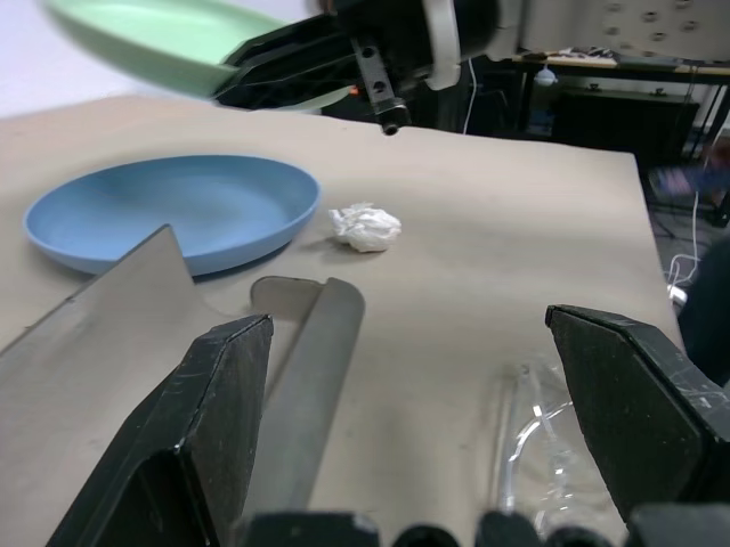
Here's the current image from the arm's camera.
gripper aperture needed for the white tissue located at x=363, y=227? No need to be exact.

roughly 0.04 meters

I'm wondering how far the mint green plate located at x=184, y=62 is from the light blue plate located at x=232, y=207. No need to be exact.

roughly 0.15 meters

